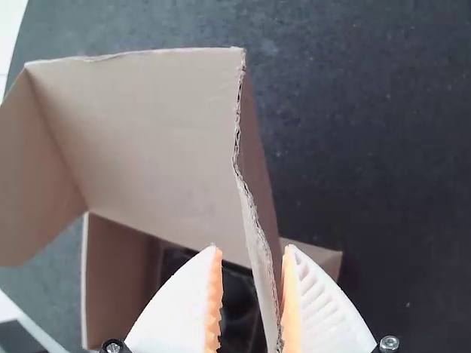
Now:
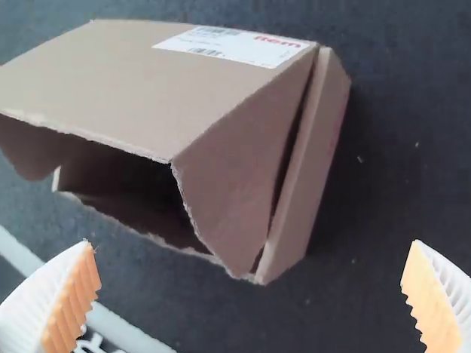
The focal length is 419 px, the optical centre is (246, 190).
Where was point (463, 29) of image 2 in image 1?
[464, 174]
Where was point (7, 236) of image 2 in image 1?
[54, 343]
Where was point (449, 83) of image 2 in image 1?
[444, 239]
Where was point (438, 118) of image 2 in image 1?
[430, 276]
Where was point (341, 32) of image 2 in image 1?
[333, 192]
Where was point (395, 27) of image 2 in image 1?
[389, 182]
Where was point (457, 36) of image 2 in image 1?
[457, 183]
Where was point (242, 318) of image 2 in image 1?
out of view
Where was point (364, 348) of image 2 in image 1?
out of view
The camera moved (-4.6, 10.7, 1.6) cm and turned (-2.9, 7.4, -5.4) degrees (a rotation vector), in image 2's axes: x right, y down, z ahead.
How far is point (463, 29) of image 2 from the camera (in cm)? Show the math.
In image 1: (464, 174)
Lens distortion: too large to triangulate
Estimated depth ≈ 24.1 cm
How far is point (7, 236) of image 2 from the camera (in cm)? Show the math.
In image 1: (54, 343)
Lens distortion: too large to triangulate
Estimated depth ≈ 45.5 cm
